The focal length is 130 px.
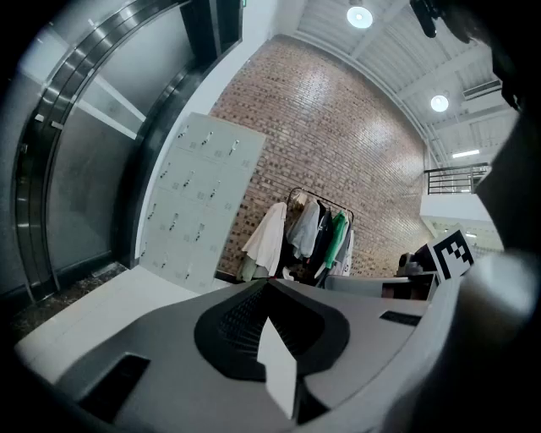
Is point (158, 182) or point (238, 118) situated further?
point (238, 118)

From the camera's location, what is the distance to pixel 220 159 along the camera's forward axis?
3.771ft

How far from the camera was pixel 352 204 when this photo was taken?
196.5 cm

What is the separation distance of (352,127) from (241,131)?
86.95 inches

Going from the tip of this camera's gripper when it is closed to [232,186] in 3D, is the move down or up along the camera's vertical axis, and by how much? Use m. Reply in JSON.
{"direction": "up", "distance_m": 0.313}

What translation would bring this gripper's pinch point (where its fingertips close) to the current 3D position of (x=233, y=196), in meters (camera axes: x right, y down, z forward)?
(-0.345, -0.215, 1.081)

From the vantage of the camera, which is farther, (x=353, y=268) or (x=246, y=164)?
(x=353, y=268)

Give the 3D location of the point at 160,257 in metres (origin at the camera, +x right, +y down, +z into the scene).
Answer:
(-1.155, 0.470, 1.072)

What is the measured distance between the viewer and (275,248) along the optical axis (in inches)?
51.45

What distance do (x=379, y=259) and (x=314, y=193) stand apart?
2333mm

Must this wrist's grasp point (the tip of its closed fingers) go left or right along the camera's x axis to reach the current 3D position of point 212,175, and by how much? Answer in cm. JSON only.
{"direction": "left", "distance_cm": 55.1}

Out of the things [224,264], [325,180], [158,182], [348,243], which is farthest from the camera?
[325,180]

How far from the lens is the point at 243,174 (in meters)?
1.198

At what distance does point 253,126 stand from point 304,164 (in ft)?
3.045

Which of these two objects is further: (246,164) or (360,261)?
(360,261)

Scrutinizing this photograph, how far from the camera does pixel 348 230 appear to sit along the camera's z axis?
145.7 centimetres

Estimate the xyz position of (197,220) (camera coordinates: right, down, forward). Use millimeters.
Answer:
(-692, 67, 1138)

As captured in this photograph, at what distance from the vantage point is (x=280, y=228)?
4.511 feet

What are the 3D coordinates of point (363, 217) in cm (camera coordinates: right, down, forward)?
(175.3, 8.1, 203.4)

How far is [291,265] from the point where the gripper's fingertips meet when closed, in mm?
1713

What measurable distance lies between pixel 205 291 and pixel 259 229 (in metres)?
0.916

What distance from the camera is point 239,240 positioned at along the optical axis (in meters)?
1.641

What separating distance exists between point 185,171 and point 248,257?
1115 mm

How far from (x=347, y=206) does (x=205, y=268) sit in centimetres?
222.7

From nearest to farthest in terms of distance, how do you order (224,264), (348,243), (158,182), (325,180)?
(158,182) < (348,243) < (224,264) < (325,180)

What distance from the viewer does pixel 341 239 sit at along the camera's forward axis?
1.415 metres

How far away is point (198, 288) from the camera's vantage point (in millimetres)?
1160
